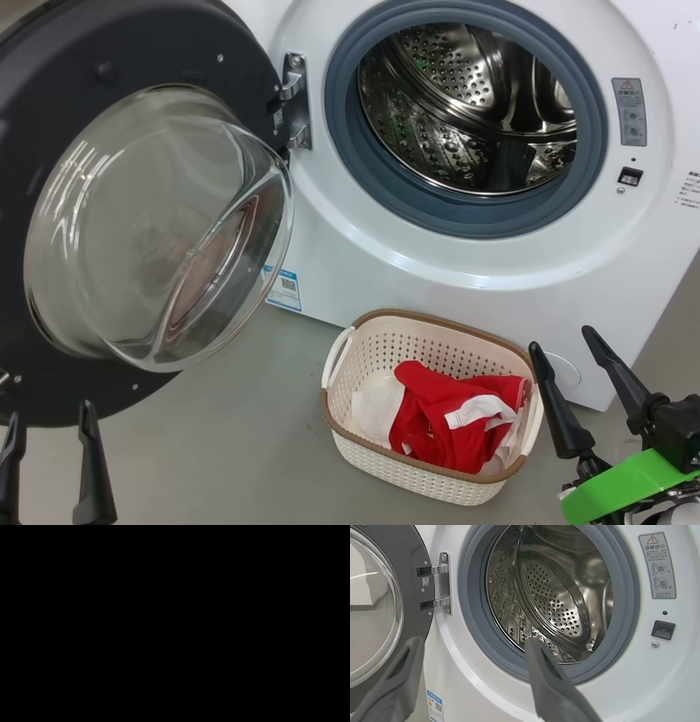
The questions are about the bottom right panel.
the point at column 411, row 609 range from camera (inches) = 19.6
the point at column 625, row 557 observed depth (inches) = 14.5
distance from camera to the point at column 698, row 550 (inches) = 12.5
more distant of the point at column 686, row 702 / the point at column 443, row 565 = point at column 443, row 565
the point at column 550, row 630 distance from lens (inches) = 33.3
distance camera to the point at column 401, row 584 (inches) = 18.3
